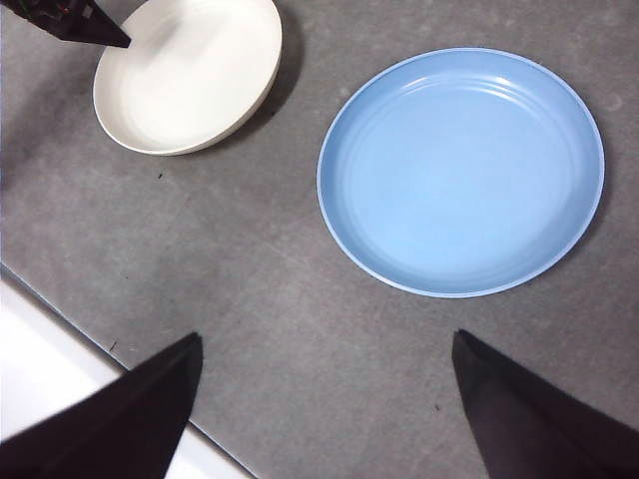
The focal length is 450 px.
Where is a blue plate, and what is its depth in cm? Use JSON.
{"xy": [459, 170], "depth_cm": 34.7}
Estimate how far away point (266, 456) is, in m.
0.32
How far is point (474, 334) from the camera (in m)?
0.31
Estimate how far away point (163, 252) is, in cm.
39.7
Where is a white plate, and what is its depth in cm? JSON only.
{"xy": [191, 75], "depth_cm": 44.3}
